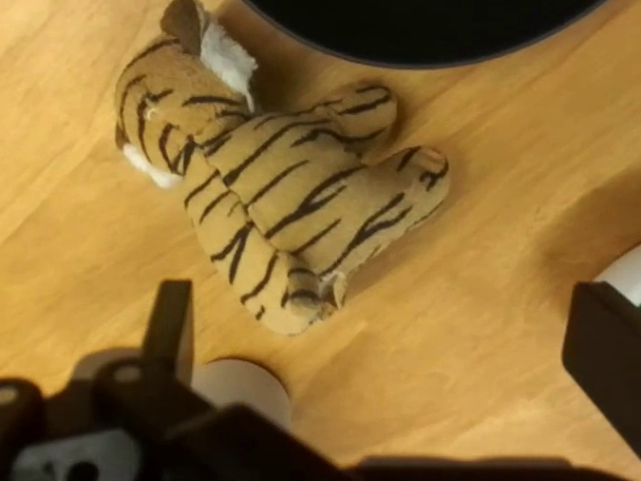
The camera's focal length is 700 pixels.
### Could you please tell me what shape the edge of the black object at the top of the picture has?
Its visible edge is a smooth, rounded curve.

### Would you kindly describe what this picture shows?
A striped plush tiger lies on a light wooden surface, with part of a round black object above it, white objects partly in view near the lower left and right edge, and dark gripper parts at the edges.

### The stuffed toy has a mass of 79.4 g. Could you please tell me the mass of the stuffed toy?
79.4 g

### Could you estimate how far the spot at (23,345) is from the camera? Roughly is fine.
36 centimeters

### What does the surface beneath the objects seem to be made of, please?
It seems to be made of light-coloured wood.

